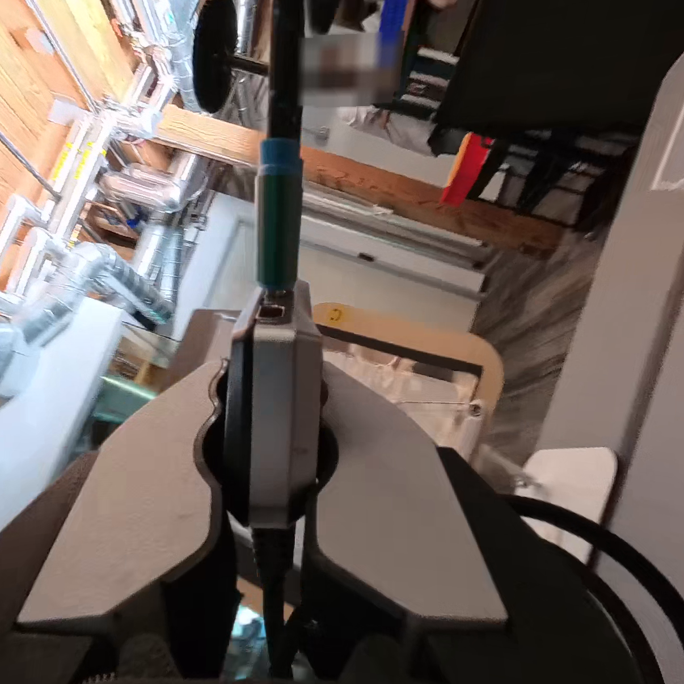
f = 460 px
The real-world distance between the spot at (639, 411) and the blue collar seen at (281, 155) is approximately 472mm.
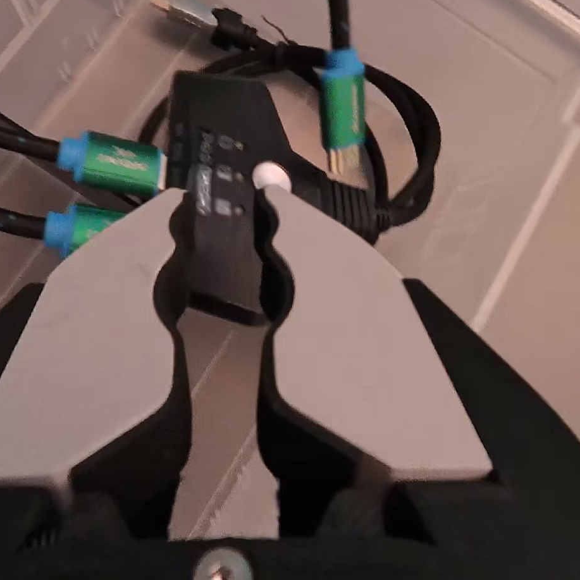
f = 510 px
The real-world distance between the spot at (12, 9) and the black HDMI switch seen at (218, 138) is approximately 103mm.
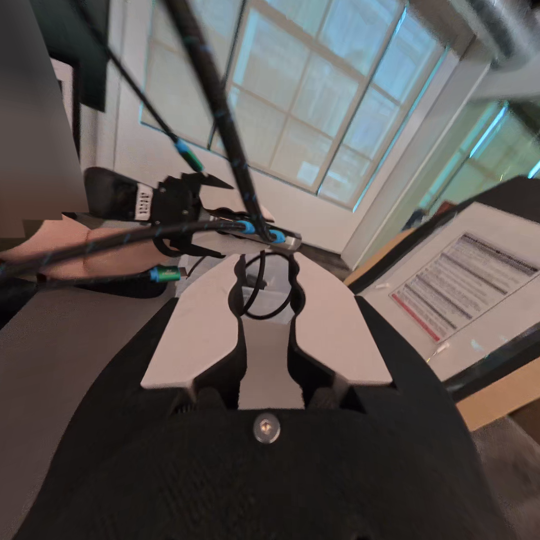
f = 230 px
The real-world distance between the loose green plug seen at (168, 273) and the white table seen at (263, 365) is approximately 292mm.
